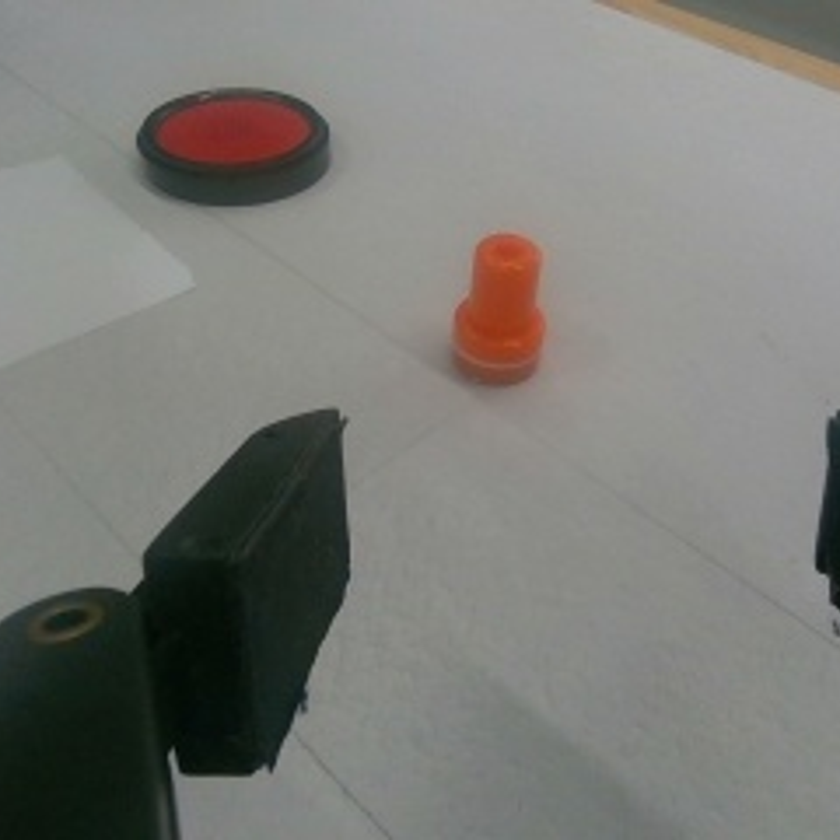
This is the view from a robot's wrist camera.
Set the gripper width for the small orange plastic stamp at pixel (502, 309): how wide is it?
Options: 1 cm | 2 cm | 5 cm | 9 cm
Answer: 2 cm
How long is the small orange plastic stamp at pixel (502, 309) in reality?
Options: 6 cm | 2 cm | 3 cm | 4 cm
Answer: 4 cm
